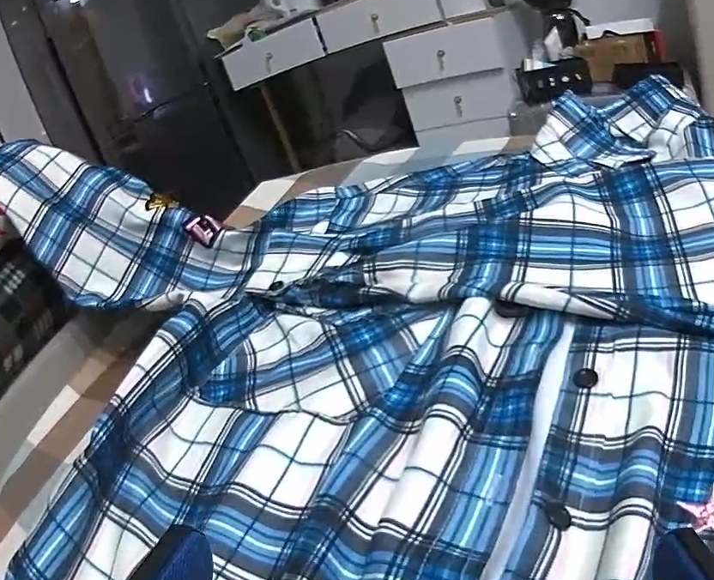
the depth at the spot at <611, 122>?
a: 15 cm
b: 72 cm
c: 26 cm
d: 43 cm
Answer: d
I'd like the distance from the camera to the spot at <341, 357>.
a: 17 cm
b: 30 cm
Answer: b
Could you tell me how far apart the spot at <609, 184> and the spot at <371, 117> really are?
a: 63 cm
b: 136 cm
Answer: b
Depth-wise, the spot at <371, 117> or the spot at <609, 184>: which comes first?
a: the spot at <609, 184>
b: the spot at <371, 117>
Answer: a
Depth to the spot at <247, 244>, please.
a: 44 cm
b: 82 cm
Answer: a
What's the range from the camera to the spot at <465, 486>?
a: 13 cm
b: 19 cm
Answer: b
